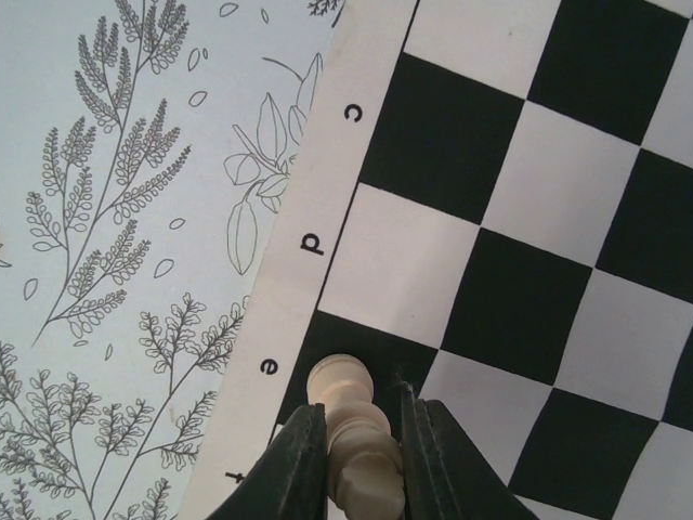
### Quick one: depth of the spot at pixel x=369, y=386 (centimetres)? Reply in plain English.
The spot at pixel x=369, y=386 is at a depth of 12.6 cm.

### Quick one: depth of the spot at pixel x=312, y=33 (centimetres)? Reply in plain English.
The spot at pixel x=312, y=33 is at a depth of 12.6 cm.

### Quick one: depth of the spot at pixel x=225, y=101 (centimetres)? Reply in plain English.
The spot at pixel x=225, y=101 is at a depth of 12.7 cm.

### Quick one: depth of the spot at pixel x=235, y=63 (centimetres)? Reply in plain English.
The spot at pixel x=235, y=63 is at a depth of 12.6 cm.

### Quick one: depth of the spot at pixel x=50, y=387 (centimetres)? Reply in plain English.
The spot at pixel x=50, y=387 is at a depth of 13.5 cm.

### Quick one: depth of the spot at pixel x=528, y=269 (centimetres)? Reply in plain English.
The spot at pixel x=528, y=269 is at a depth of 13.3 cm.

